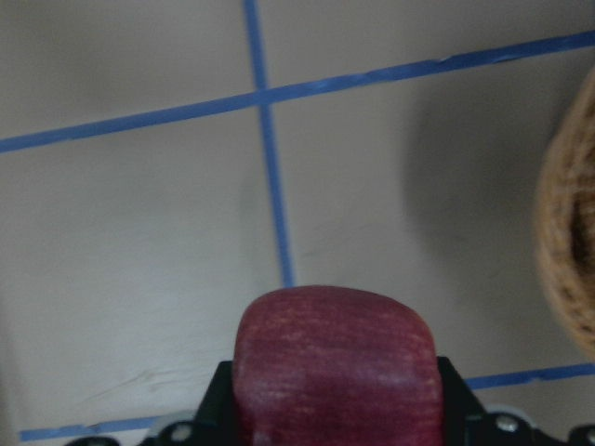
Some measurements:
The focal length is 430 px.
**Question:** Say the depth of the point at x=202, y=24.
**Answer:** 314 mm

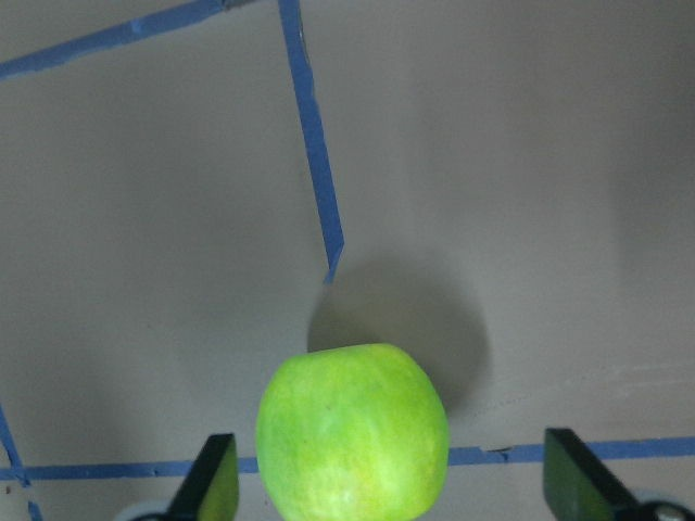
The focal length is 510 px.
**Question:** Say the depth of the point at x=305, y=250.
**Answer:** 249 mm

